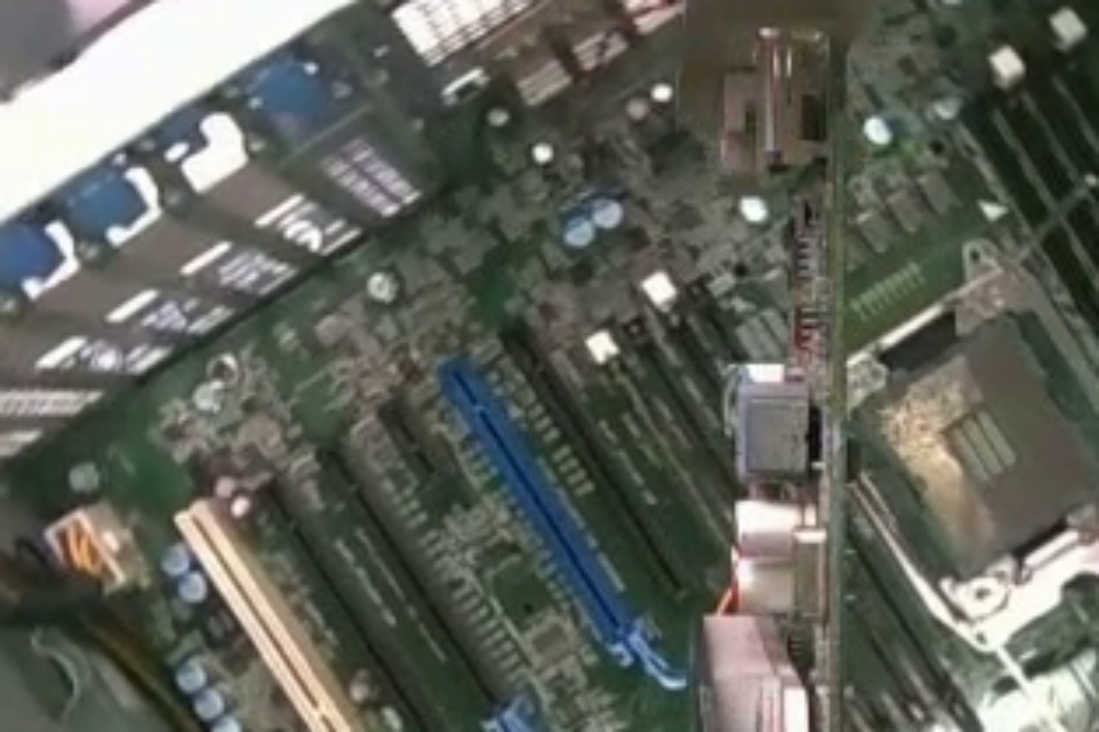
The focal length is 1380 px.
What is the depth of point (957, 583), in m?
0.395
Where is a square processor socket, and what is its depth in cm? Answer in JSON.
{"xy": [971, 429], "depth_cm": 39.5}
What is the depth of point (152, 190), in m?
0.279
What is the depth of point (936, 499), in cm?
39.5
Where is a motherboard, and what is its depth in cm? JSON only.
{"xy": [411, 527], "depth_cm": 39.2}
